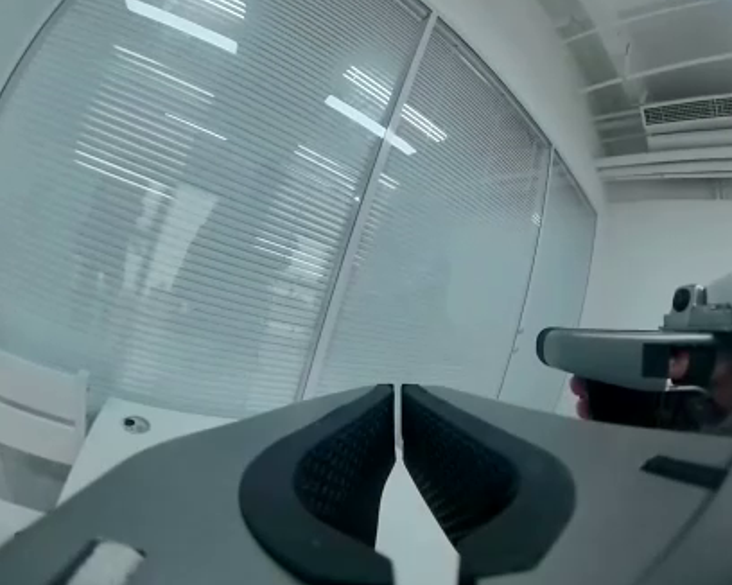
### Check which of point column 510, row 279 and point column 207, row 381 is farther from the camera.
That would be point column 510, row 279.

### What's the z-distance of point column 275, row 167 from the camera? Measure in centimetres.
66.8 cm or so.

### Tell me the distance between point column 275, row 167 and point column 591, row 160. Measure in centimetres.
Best guess: 238.8 cm.

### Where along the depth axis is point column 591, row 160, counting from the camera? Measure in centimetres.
I'd say 160.7 cm.

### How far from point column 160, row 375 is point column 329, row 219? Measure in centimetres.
Best guess: 63.4 cm.

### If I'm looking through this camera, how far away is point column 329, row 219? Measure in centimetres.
Approximately 76.9 cm.

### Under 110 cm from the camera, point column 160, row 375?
yes

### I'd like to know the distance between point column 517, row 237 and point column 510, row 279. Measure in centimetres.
~21.5 cm

